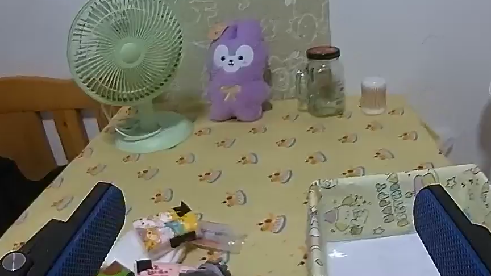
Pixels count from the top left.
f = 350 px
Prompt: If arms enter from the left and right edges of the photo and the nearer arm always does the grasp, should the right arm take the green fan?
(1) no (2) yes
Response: 1

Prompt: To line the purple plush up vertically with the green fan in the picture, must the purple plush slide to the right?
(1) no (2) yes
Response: 1

